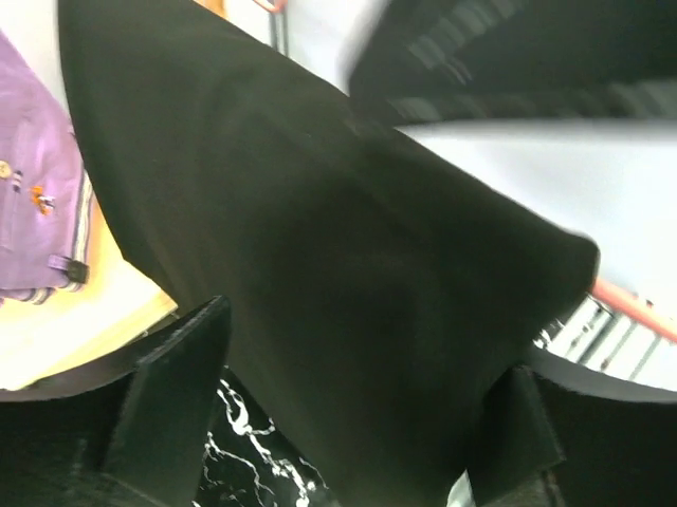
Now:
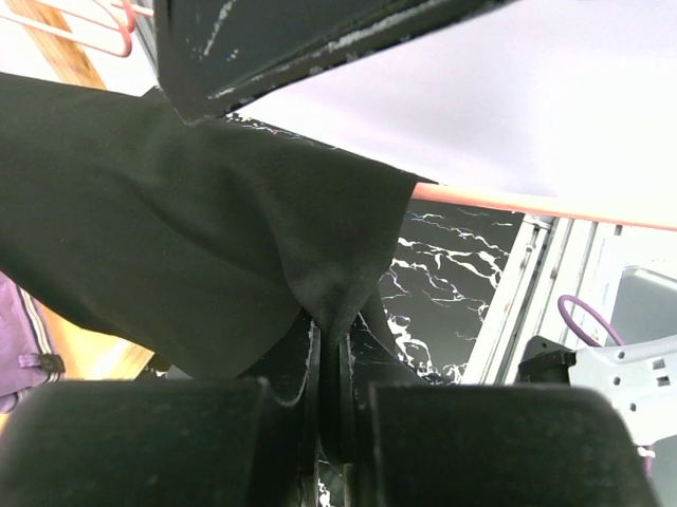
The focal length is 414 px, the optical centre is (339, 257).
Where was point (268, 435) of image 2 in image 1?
on the gripper
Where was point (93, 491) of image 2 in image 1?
on the gripper
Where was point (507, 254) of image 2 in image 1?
[562, 326]
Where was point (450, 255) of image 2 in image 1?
hidden
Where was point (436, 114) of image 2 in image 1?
[537, 161]
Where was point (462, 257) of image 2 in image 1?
hidden
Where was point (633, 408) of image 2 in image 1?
out of view
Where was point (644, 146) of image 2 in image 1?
out of view
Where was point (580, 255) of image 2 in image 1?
[638, 354]
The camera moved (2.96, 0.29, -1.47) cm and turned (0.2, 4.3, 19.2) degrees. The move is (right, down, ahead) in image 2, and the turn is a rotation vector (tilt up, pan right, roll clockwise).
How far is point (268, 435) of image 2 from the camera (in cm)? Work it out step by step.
Match in image 1: it moves with the camera, so can't triangulate
Estimated depth ≈ 3.6 cm
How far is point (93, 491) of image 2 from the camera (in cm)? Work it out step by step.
Match in image 1: it moves with the camera, so can't triangulate
Estimated depth ≈ 2.9 cm
